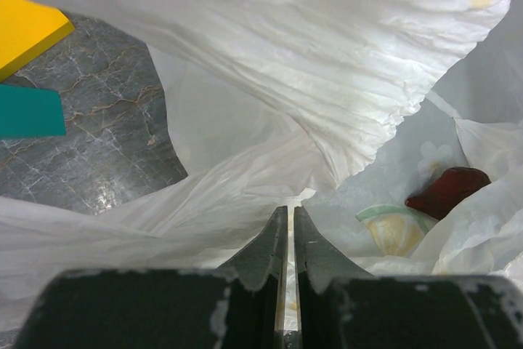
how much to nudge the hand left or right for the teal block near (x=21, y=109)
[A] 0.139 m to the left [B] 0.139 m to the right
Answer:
A
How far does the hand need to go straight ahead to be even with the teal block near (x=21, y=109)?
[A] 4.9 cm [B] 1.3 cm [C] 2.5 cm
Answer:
A
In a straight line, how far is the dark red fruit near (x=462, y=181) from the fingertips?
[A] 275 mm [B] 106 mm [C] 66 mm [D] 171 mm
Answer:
D
